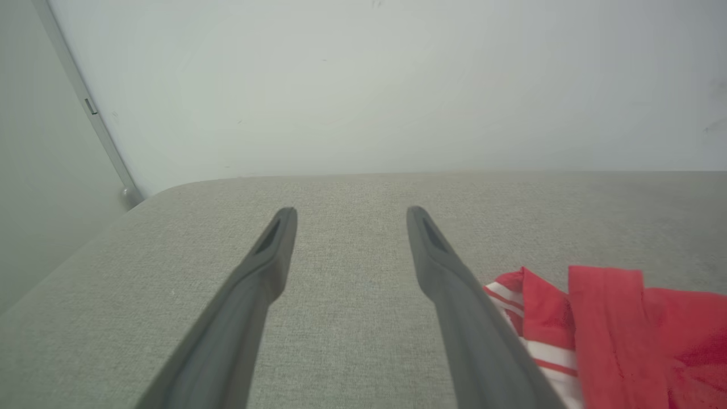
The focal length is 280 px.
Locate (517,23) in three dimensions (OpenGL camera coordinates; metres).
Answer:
(0.284, 0.315, -0.506)

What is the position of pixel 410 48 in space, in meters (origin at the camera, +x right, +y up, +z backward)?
(0.091, 0.281, -0.539)

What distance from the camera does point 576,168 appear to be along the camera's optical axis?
0.653 m

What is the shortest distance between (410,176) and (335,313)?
0.271 metres

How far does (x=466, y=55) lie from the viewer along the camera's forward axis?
0.540m

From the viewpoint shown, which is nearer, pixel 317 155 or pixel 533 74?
pixel 533 74

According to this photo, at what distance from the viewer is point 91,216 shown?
626 millimetres

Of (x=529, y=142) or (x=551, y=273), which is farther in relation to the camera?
(x=529, y=142)

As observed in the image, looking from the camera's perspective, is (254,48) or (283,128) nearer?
(254,48)

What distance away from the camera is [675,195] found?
351 mm

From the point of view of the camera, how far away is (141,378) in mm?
188

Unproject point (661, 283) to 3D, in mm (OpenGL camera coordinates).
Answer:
(258, -79, -228)

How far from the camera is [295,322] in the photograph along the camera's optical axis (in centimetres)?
22.0

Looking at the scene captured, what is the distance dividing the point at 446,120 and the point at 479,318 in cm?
59.9

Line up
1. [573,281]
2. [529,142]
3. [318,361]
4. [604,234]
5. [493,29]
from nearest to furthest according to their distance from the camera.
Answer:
[573,281] < [318,361] < [604,234] < [493,29] < [529,142]

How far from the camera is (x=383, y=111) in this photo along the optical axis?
606 mm

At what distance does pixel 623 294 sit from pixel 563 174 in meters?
0.321

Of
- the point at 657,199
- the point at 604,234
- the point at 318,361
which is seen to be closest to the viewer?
the point at 318,361

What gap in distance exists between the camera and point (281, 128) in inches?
25.22

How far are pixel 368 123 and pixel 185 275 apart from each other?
1.521 feet

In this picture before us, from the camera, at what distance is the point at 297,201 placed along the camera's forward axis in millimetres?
386

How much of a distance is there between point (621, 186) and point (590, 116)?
287 mm

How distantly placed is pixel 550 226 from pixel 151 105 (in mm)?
804
